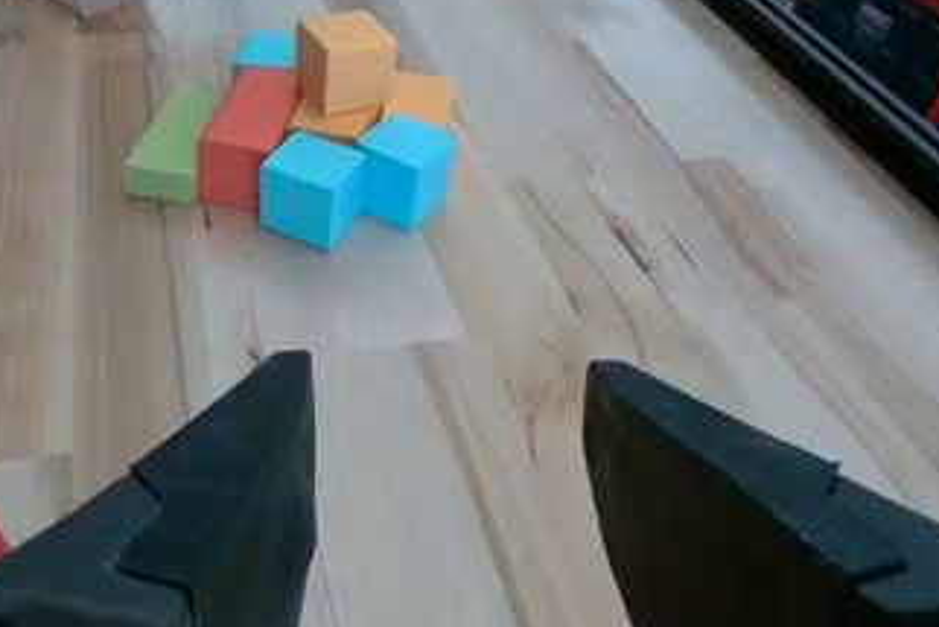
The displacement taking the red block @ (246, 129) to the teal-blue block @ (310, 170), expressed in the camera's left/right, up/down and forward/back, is 2.5 cm to the right, 1.7 cm down and 1.6 cm back.
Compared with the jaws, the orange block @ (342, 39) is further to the left in the image.
